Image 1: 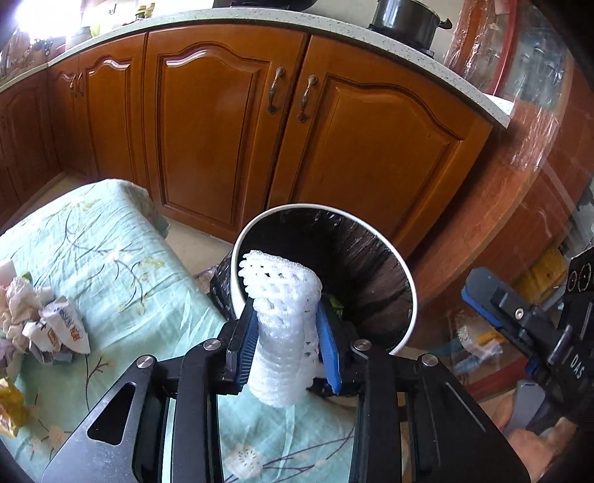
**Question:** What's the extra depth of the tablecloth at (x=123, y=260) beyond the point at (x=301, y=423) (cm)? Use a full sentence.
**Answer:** The tablecloth at (x=123, y=260) is more remote from the camera than the point at (x=301, y=423) by 5.6 cm.

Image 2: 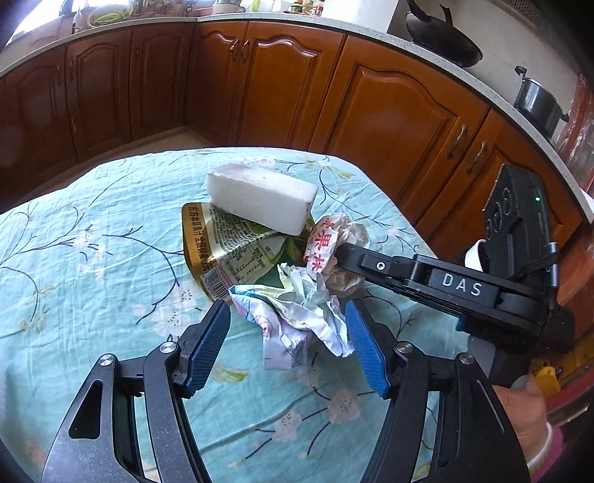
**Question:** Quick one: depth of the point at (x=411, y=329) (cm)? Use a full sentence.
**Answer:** The point at (x=411, y=329) is at a depth of 17.5 cm.

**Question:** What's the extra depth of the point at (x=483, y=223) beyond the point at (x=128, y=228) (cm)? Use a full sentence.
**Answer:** Subtracting the depth of the point at (x=128, y=228) from that of the point at (x=483, y=223) gives 29.8 cm.

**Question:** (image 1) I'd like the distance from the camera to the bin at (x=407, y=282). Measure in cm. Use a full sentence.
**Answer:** Relative to the camera, the bin at (x=407, y=282) sits at a depth of 23.4 cm.

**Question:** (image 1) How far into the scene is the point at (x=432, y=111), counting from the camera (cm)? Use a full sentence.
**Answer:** Judging by eye, the point at (x=432, y=111) is 34.4 cm from the camera.

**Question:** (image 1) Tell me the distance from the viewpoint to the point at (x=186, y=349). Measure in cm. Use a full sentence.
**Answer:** The z-distance from the camera to the point at (x=186, y=349) is 15.9 cm.

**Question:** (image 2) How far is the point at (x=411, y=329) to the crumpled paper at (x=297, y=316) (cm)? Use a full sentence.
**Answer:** The straight-line distance between the point at (x=411, y=329) and the crumpled paper at (x=297, y=316) is 12.8 cm.

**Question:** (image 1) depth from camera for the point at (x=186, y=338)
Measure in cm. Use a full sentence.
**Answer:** The z-distance from the camera to the point at (x=186, y=338) is 16.5 cm.

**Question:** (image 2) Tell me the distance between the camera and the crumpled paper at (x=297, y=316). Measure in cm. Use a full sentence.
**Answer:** The camera depth at the crumpled paper at (x=297, y=316) is 11.5 cm.

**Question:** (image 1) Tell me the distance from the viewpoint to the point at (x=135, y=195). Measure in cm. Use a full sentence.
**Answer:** Seen from the camera, the point at (x=135, y=195) lies at a depth of 30.1 cm.

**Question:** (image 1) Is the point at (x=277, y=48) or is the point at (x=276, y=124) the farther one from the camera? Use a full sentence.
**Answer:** Given the point at (x=277, y=48) and the point at (x=276, y=124), the farther one from the lens is the point at (x=276, y=124).

